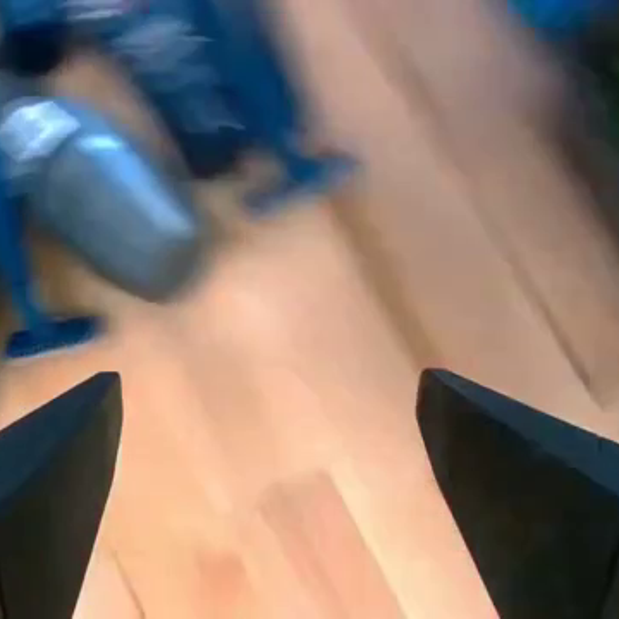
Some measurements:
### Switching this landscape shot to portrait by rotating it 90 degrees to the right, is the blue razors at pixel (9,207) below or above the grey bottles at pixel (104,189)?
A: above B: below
A: above

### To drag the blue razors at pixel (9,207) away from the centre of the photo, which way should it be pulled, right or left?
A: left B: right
A: left

